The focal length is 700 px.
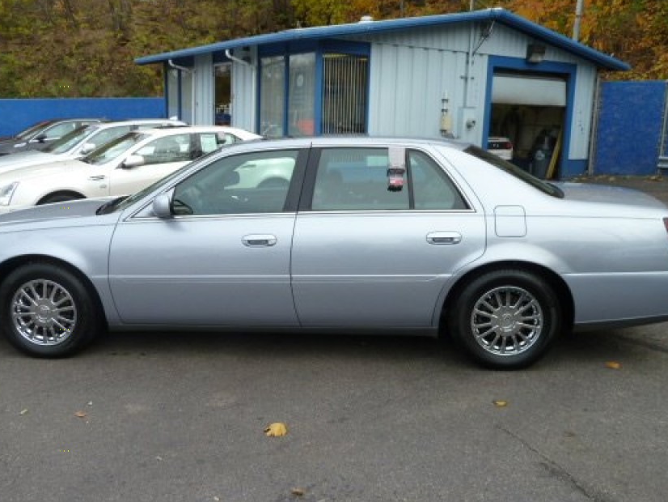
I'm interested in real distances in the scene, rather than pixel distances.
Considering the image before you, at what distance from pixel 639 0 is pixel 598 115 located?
31.0ft

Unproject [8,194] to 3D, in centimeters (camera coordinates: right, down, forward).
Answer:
(-401, -69, 847)

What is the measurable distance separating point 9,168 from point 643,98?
1359 centimetres

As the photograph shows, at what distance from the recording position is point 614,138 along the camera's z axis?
1658 cm

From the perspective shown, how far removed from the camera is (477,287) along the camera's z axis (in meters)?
4.51

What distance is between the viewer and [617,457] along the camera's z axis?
11.7ft

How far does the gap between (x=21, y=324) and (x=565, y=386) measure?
3641 millimetres

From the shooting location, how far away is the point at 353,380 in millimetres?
4523

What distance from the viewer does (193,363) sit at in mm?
4796

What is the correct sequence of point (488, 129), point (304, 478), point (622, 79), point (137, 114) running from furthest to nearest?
point (137, 114) > point (622, 79) > point (488, 129) > point (304, 478)

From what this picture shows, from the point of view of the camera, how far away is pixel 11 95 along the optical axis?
3605 centimetres

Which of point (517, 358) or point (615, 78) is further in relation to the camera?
point (615, 78)

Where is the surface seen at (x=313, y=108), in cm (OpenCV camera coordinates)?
(-37, -253, 1237)

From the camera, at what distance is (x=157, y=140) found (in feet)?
30.9

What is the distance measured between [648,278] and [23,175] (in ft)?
24.6

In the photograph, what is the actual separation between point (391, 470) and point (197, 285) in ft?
6.11

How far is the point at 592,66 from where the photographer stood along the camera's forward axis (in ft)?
52.3

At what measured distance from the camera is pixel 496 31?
13.8 meters

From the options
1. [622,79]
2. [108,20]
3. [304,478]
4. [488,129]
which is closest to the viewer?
[304,478]

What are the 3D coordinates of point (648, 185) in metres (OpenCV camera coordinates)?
(6.78, -1.42, 15.22)

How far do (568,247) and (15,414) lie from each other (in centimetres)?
348

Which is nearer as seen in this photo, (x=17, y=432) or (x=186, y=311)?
(x=17, y=432)

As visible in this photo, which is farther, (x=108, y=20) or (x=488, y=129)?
(x=108, y=20)
